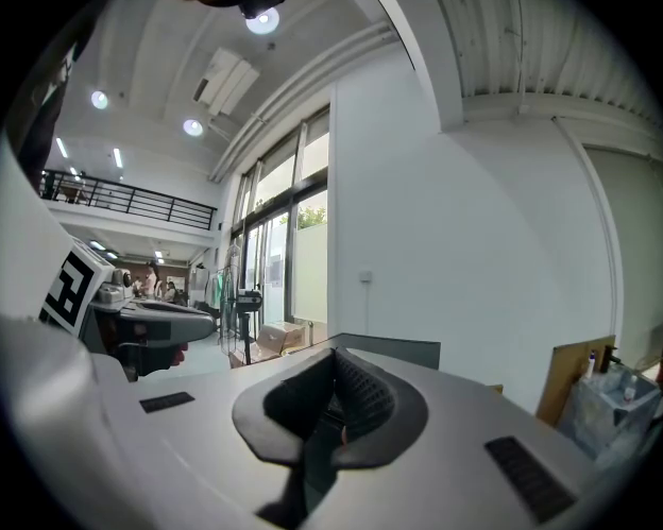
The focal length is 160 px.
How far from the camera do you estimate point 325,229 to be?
2.108 metres

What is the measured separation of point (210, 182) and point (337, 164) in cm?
555.0

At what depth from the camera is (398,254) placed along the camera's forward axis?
45.22 inches

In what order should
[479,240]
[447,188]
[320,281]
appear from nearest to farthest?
[479,240], [447,188], [320,281]

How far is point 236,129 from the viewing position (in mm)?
3463

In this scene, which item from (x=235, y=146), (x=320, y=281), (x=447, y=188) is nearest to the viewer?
(x=447, y=188)

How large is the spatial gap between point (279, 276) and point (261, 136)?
3561 mm

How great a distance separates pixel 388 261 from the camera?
119.4 cm

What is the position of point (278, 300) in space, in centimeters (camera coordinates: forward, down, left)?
(251.3, 56.6, 85.1)

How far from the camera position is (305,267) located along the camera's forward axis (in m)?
2.259

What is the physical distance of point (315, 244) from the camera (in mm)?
2195

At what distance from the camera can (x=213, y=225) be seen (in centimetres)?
456.5

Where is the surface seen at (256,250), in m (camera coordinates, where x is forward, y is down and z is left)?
(3.117, -0.303, 1.525)

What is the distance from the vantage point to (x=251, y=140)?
340.2 cm

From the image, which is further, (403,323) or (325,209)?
(325,209)

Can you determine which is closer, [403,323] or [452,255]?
[452,255]

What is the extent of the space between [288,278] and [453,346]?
2148mm

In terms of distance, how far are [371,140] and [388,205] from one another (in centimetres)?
82.2

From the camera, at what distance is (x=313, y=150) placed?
2528mm

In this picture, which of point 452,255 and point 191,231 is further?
point 191,231

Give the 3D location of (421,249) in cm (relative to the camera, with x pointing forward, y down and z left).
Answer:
(105.1, -11.4, -63.7)

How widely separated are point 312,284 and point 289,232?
3.100 ft

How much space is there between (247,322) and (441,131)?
7.311 ft
